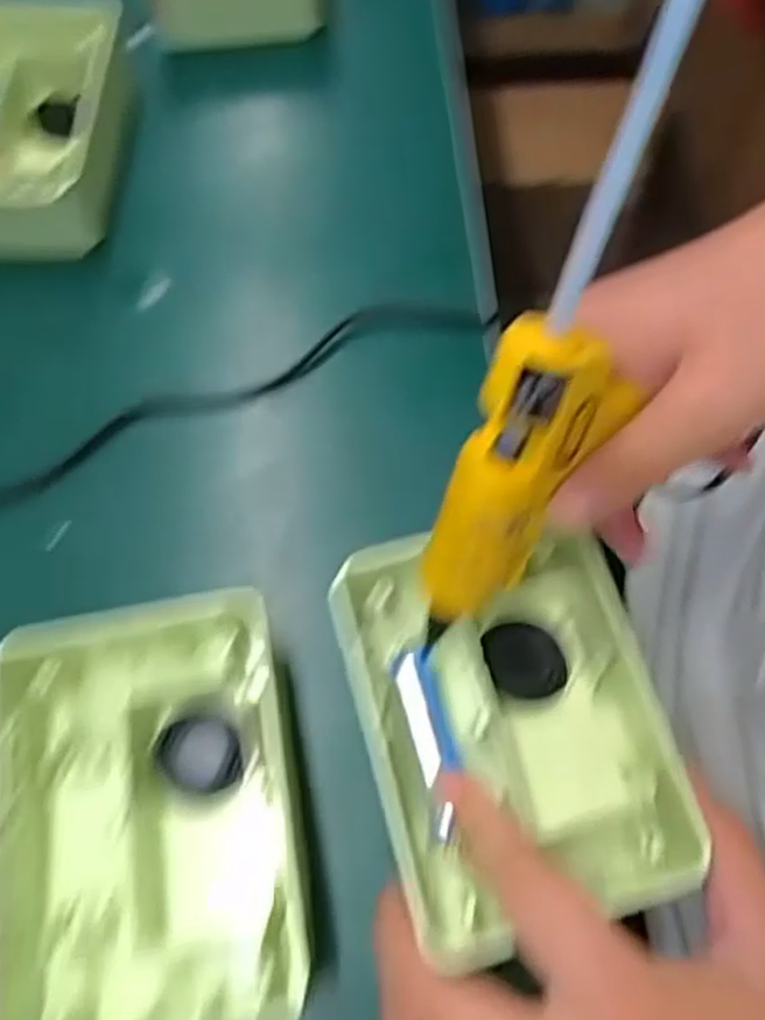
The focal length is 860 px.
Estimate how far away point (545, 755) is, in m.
0.31
